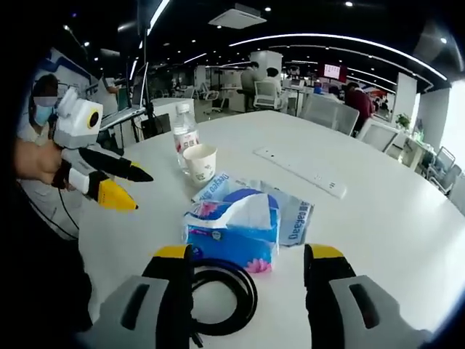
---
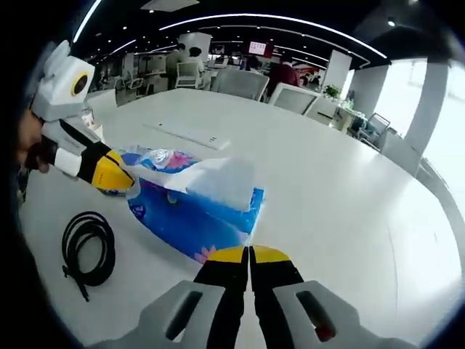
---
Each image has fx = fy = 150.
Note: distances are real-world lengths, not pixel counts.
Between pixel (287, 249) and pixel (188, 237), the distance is 14.1 centimeters.
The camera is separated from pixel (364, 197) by 32.9 centimeters.
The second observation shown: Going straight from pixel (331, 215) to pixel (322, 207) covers 2.6 centimeters.
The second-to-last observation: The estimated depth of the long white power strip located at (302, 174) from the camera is 39.0 centimeters.
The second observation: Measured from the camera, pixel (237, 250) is 10.6 centimeters away.
